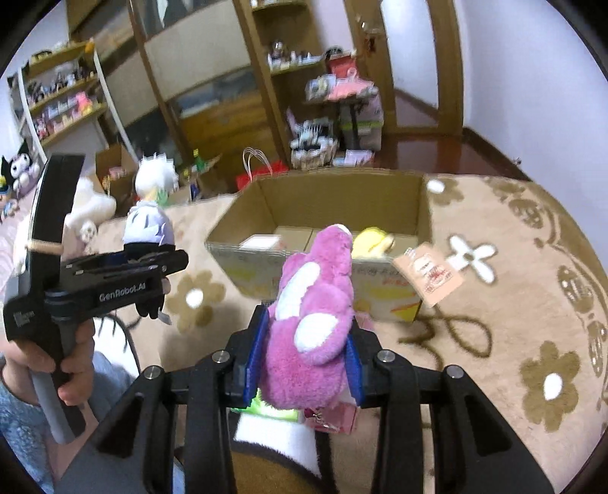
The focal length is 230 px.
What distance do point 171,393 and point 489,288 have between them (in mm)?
328

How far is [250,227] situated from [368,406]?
1.009 feet

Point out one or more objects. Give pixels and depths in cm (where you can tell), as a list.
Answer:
- beige flowered rug (513, 304)
- red bag (279, 168): 97.6 cm
- open cardboard box (327, 194): 32.1 cm
- paper tag (428, 274): 15.5 cm
- white-haired plush (154, 182): 90.5 cm
- yellow plush (372, 238): 23.0 cm

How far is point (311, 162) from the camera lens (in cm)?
123.5

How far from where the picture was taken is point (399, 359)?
0.075 meters

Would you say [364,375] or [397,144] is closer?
[364,375]

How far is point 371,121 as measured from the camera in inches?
51.62

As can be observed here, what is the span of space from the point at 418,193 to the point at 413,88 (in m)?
1.882

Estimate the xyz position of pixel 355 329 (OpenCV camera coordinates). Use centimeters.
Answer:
(2.4, 3.5, 10.0)

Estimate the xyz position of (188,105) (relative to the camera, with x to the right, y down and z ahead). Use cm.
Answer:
(-75.6, -96.6, 119.3)

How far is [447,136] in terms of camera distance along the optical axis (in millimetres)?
1623

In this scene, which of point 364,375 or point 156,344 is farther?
point 156,344

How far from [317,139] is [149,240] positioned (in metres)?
1.264

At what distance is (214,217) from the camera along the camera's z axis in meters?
0.502

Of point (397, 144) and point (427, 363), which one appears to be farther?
point (397, 144)

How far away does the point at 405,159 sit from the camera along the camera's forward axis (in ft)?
4.643

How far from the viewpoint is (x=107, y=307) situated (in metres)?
0.101

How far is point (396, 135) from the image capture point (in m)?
1.721
